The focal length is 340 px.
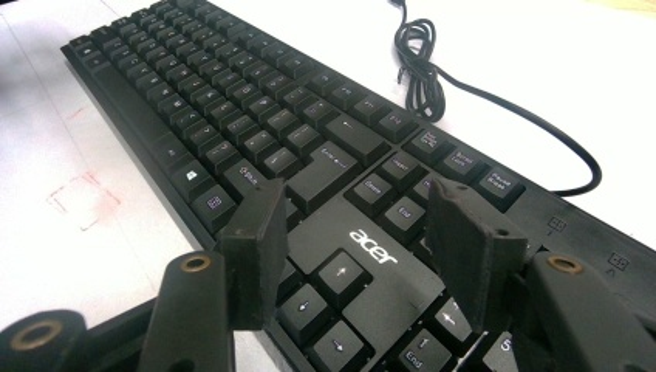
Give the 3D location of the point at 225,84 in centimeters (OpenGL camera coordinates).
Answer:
(-6.6, 6.5, -21.7)

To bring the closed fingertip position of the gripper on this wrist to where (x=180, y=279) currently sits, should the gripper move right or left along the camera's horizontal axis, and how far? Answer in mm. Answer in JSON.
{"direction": "left", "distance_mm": 36}

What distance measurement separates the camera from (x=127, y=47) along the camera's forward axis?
0.27 metres

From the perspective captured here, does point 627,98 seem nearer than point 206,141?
No

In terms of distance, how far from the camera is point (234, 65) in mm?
230

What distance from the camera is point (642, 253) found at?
12.7 centimetres

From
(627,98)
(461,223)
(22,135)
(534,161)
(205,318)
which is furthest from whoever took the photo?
(22,135)

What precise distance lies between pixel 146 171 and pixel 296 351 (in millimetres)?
147

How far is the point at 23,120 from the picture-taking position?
0.25m

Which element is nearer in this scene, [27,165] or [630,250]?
[630,250]

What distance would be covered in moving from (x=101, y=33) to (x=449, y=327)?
34.3cm

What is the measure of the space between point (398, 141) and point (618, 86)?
0.535ft

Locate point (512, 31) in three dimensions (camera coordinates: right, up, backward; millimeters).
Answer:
(149, 123, -268)

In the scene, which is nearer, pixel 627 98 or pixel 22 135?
pixel 627 98

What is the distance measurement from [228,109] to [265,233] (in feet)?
0.48

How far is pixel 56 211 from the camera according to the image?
190 millimetres

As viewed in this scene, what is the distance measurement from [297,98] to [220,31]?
0.403 feet

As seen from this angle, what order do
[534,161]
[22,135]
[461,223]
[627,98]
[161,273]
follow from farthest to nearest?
[22,135] → [627,98] → [534,161] → [161,273] → [461,223]

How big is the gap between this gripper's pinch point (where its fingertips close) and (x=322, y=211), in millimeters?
43

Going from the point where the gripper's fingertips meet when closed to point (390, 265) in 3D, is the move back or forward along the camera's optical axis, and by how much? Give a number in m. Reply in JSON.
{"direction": "forward", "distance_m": 0.023}

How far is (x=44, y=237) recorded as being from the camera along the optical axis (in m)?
0.18

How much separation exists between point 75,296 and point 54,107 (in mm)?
175

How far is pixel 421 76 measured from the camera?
0.22 m

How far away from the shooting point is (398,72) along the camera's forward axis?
246mm

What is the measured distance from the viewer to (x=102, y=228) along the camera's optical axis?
0.18 meters

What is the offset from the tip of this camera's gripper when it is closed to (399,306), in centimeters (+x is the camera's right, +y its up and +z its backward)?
(1.8, -3.9, -1.3)

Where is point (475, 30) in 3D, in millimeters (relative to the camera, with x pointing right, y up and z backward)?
(122, 127, -274)
